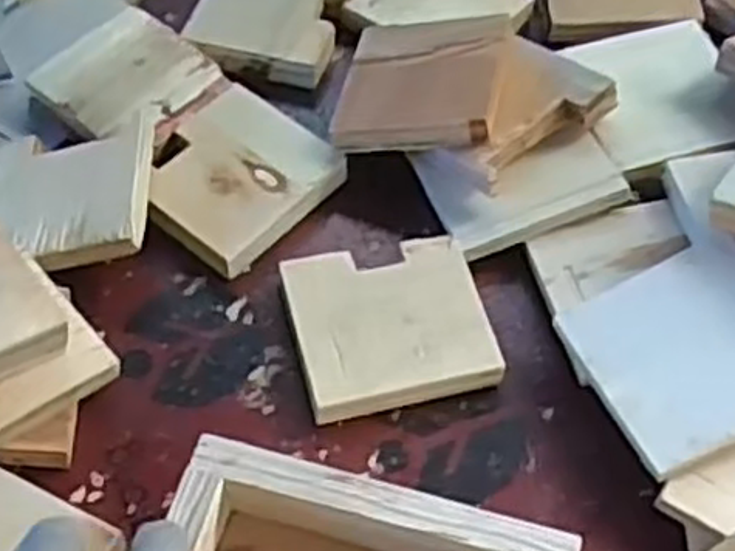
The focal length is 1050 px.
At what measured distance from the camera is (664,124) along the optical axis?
56.2cm

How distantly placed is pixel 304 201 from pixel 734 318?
216mm

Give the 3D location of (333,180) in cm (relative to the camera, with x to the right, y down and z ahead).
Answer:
(-1.8, -5.1, 56.4)

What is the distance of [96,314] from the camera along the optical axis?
525 millimetres

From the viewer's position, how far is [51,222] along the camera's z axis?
525 mm

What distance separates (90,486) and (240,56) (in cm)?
27.0

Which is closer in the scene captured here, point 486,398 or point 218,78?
point 486,398

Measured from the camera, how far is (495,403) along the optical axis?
503 mm

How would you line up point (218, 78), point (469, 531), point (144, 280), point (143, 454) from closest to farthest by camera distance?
point (469, 531) → point (143, 454) → point (144, 280) → point (218, 78)

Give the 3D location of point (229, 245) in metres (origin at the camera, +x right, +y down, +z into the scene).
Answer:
(-0.070, -0.015, 0.533)

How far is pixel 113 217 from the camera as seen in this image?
0.517m

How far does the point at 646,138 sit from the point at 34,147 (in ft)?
1.065

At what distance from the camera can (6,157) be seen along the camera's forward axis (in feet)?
1.844

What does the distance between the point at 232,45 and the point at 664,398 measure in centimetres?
31.4

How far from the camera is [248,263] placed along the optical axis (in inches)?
21.26

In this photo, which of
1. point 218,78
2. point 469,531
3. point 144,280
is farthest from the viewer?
point 218,78

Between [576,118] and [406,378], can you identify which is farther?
[576,118]

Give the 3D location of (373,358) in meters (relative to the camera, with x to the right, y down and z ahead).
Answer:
(0.003, 0.039, 0.494)

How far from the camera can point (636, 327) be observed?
0.489 meters

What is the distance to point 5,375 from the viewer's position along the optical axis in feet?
1.499

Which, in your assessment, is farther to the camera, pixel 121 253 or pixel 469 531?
pixel 121 253

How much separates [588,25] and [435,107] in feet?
0.427

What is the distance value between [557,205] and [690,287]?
0.081 m
